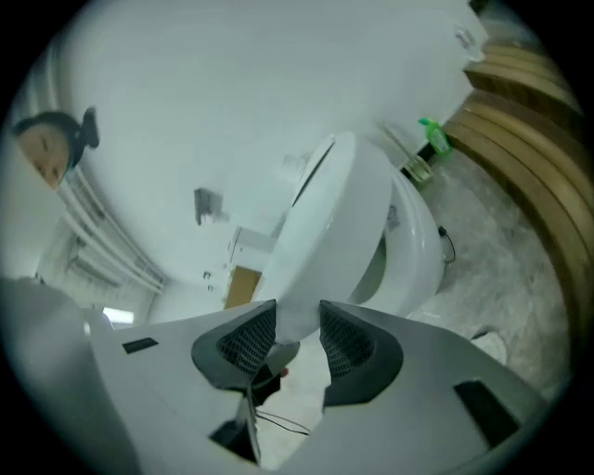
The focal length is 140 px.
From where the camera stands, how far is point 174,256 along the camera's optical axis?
1694 millimetres

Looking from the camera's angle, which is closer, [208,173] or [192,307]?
[208,173]

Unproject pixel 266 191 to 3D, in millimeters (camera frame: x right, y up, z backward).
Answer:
(-174, 250, -784)

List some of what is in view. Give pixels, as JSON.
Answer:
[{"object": "green bottle", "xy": [436, 140]}, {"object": "lid", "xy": [320, 224]}, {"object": "bowl", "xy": [413, 246]}]

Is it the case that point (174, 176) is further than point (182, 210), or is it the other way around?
point (182, 210)

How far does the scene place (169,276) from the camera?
2.77m

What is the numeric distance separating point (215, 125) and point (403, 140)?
0.86 m

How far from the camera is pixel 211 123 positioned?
482mm

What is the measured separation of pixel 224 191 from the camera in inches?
31.08

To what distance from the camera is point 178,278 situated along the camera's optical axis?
280.9 cm

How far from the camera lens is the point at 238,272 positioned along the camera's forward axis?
1133mm

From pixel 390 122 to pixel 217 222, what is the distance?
1239 mm

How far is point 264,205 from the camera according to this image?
0.87m

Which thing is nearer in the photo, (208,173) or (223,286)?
(208,173)

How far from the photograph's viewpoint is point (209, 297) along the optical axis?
3238 mm

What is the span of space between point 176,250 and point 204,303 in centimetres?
249.0

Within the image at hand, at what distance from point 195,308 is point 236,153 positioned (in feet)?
13.55

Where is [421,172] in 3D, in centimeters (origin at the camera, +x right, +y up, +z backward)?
(59.6, 29.8, -50.3)
